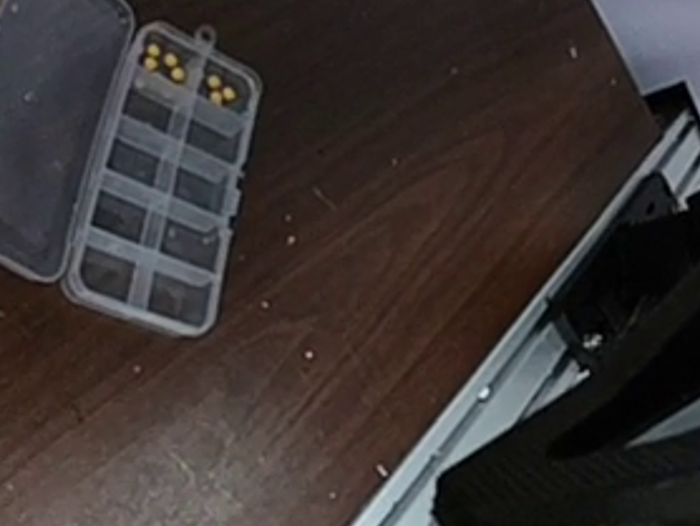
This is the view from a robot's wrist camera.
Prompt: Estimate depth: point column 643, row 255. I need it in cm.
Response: 53.8 centimeters

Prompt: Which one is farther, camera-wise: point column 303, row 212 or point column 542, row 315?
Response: point column 542, row 315

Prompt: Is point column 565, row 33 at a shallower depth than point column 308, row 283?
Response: nope

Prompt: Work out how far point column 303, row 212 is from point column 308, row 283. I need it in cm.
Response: 3.5 centimeters

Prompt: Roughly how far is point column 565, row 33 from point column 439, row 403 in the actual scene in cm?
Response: 31.8 centimeters

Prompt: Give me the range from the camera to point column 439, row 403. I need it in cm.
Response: 44.4 centimeters

